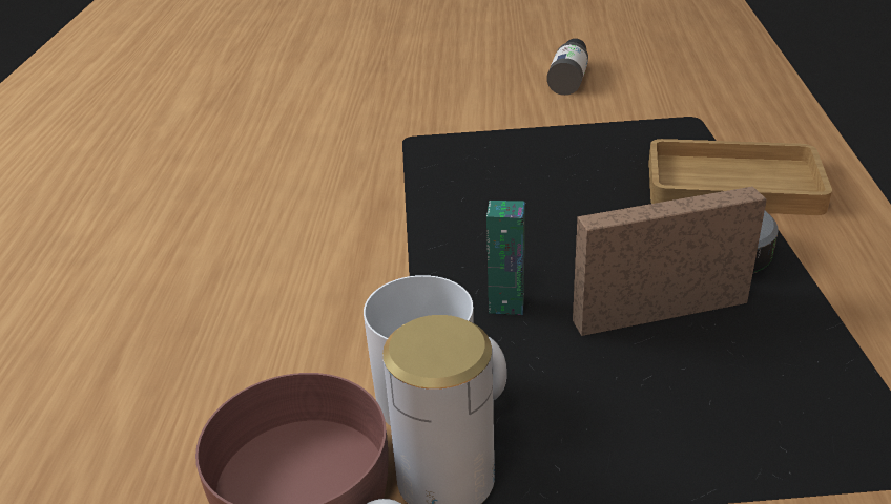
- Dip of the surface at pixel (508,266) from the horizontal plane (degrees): 90°
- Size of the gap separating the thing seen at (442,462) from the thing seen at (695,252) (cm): 15.0 centimeters
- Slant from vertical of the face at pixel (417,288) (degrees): 0°
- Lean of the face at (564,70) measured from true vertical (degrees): 0°
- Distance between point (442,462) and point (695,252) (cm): 28.4 centimeters
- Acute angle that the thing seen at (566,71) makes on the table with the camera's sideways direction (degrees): 75°
